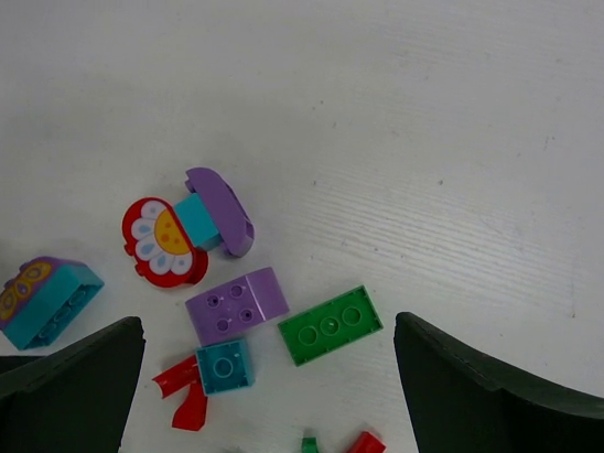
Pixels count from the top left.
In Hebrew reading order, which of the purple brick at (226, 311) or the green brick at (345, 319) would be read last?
the purple brick

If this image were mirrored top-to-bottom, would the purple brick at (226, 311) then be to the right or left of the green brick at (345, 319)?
left

